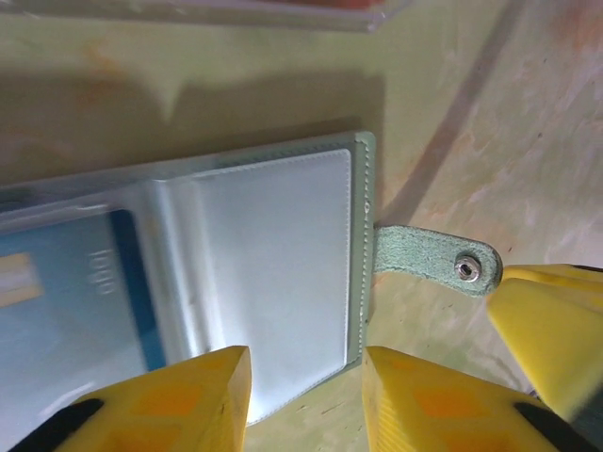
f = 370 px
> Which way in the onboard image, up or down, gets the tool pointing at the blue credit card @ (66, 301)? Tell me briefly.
Needs to go up.
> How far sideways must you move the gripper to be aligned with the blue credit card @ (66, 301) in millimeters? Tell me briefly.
Looks like 56mm to the left.
